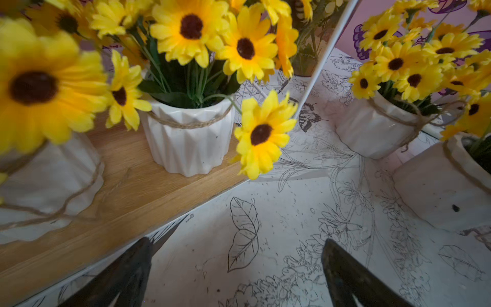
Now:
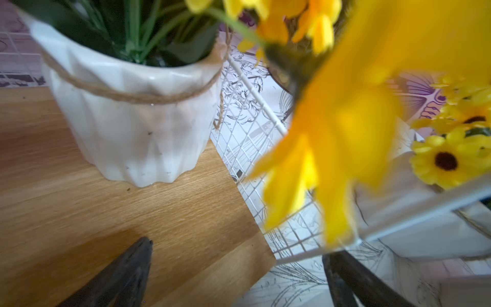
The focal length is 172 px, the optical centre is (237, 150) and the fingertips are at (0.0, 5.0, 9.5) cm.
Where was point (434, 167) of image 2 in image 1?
[360, 88]
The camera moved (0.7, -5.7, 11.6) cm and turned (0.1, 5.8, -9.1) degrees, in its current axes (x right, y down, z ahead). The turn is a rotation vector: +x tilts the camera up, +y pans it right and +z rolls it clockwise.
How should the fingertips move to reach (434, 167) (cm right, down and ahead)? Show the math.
Match in image 1: (360, 88)
Lens distortion: small
Without the rotation = (360, 88) rotated by (-0.1, -5.8, 9.1) degrees = (343, 110)
Parallax in x = 343 - 434 = -91 px
Pixels from centre = 343 - 237 = 106 px
Depth = (focal length × move right - pixels from centre × move ahead) / parallax = (172 × 0.7 - 106 × 11.6) / (-91) = (120.4 - 1229.6) / (-91) = -1109.2 / (-91) = 12.2 cm
Right of the camera ≈ 14.1 cm
Down from the camera ≈ 1.1 cm
From the fingertips = (right, down, depth) - fingertips = (14.1, 1.1, 12.2) - (0.0, 5.0, 9.5) = (14.1, -3.9, 2.7) cm
Between the fingers? no
